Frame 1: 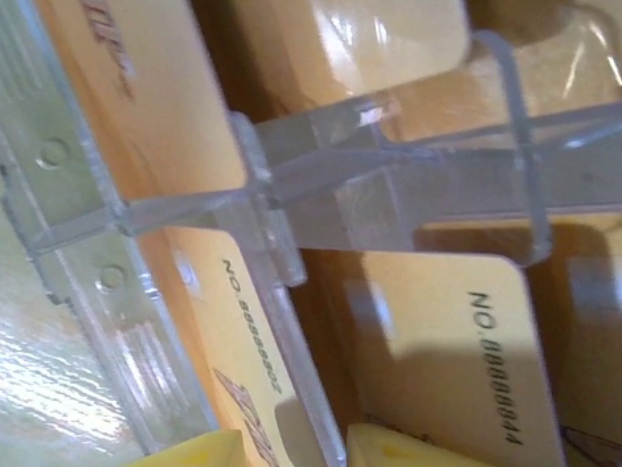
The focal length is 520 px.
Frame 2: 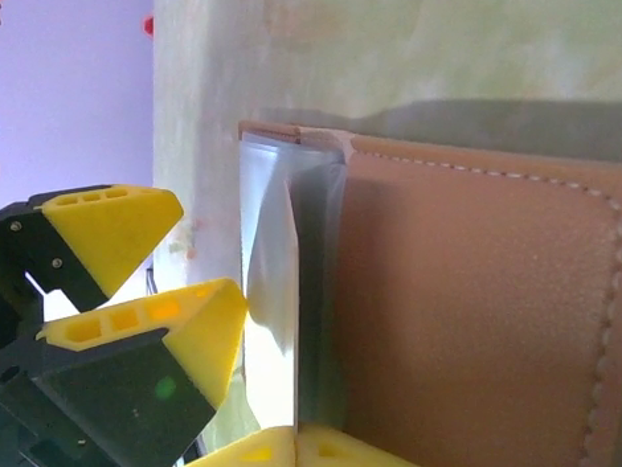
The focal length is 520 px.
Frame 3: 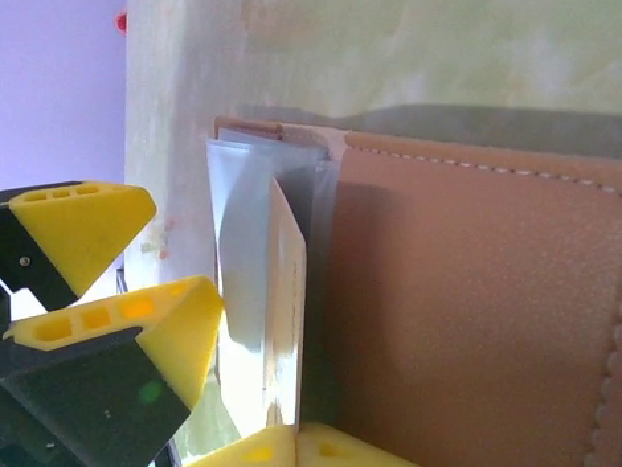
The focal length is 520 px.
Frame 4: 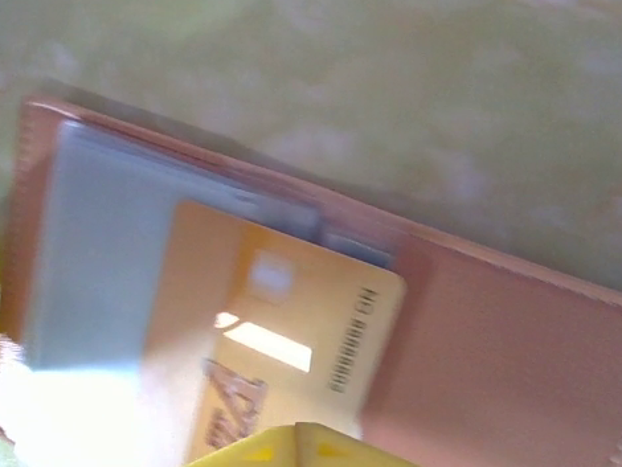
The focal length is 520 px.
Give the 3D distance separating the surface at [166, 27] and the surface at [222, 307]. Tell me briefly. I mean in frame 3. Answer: 0.229 meters or so.
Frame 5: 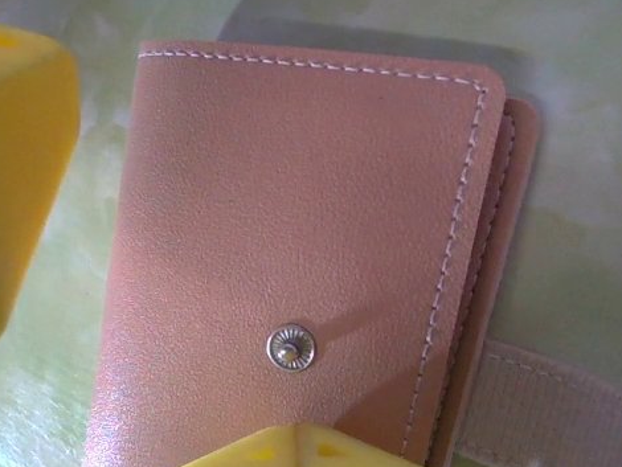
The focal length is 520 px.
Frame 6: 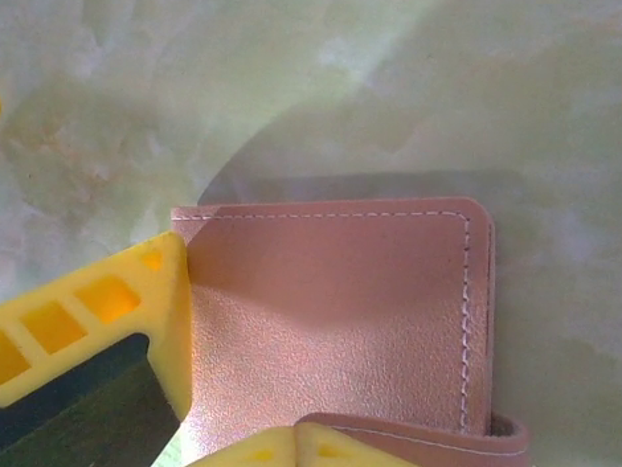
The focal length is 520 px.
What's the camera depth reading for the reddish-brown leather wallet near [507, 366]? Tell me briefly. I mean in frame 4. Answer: Looks like 0.113 meters.
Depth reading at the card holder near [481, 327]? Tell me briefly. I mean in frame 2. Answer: 0.073 meters, roughly.
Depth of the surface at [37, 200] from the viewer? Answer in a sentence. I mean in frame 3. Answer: It's 0.232 meters away.
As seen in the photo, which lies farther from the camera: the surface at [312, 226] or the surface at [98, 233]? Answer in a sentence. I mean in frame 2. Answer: The surface at [98, 233] lies farther out.
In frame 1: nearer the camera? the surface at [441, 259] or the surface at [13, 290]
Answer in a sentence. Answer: That's the surface at [441, 259].
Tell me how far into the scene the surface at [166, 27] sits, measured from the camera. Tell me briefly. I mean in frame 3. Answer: About 0.329 meters from the camera.
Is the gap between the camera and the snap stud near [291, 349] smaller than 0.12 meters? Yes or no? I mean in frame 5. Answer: Yes.
